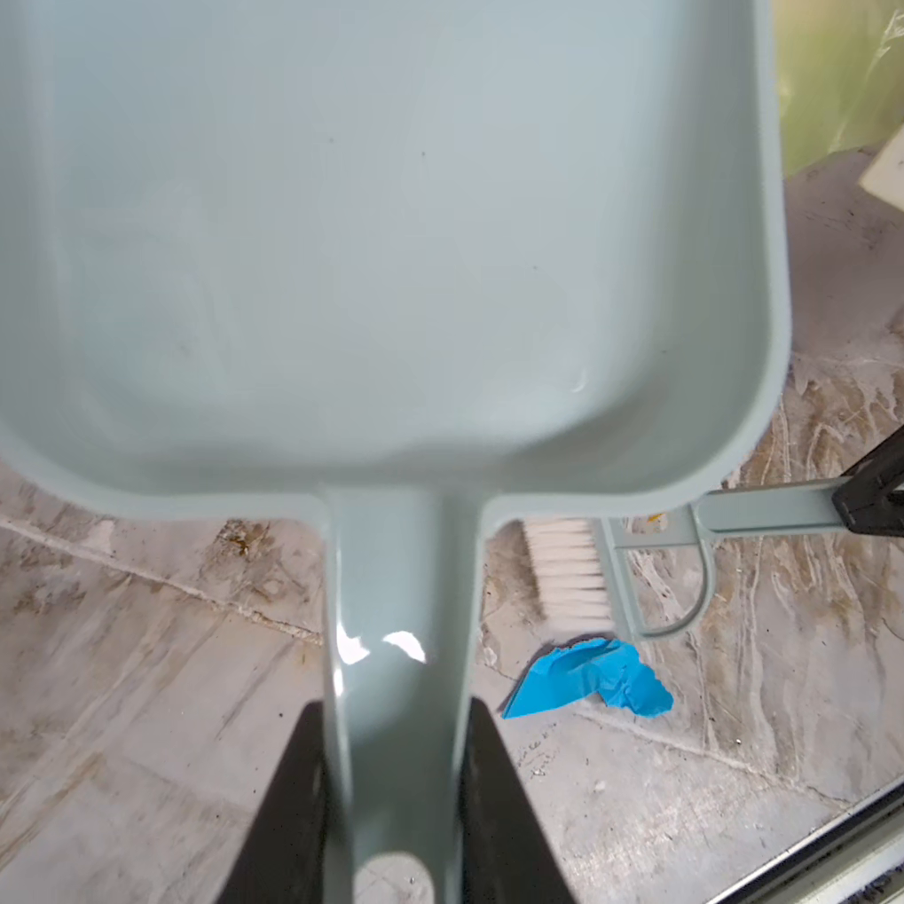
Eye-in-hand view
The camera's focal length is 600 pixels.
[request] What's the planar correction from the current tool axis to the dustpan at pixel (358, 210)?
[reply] left: 4 millimeters, up: 68 millimeters
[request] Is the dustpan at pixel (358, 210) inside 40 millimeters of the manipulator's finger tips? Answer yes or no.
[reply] no
